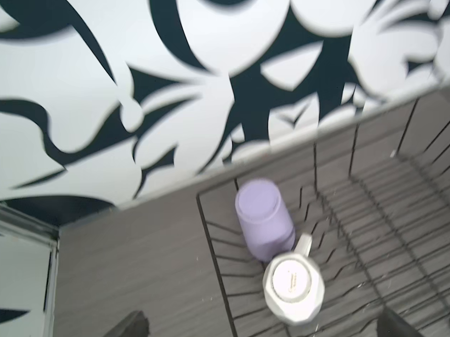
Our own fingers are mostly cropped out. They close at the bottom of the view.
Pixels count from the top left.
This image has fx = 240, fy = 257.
Prompt: Determine how far the end effector tips are from the lilac tumbler at (x=263, y=215). Answer in cm. Digits only.
Response: 19.1

